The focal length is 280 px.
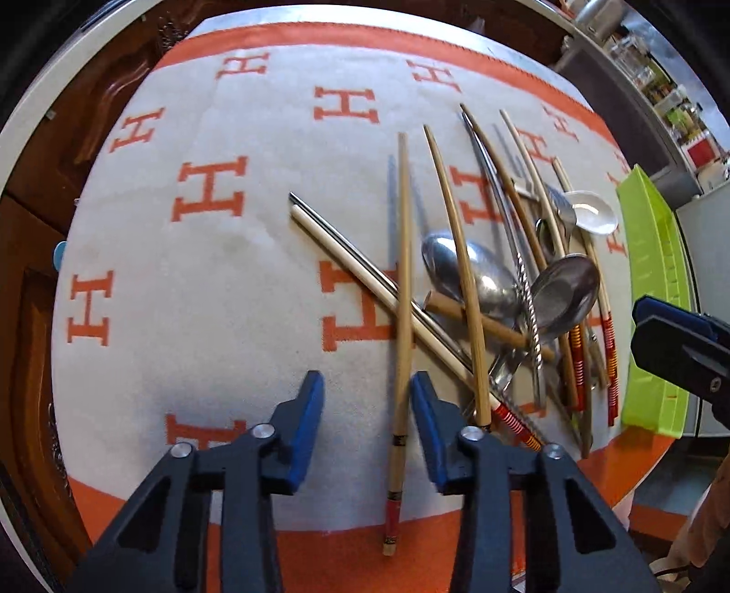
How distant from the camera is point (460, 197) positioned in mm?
148

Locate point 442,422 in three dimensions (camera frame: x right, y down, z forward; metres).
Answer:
(0.026, 0.037, 0.083)

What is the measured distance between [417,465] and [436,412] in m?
0.047

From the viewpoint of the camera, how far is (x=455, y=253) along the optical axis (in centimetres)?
12.8

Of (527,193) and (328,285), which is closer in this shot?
(328,285)

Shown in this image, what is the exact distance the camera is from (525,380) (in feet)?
0.422

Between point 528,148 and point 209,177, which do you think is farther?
point 528,148

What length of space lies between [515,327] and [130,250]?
210 mm

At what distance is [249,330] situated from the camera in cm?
11.5

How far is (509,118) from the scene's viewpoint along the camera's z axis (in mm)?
171

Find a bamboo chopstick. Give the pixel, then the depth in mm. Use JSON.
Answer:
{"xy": [402, 292], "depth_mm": 121}

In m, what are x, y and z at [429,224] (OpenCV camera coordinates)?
(0.034, -0.044, 0.140)

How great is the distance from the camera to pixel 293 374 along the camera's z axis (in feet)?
0.375

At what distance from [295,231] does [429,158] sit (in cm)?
9.3

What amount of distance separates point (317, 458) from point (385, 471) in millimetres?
31

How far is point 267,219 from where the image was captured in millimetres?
127

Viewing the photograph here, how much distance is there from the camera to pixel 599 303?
6.06 inches

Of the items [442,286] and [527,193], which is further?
[527,193]
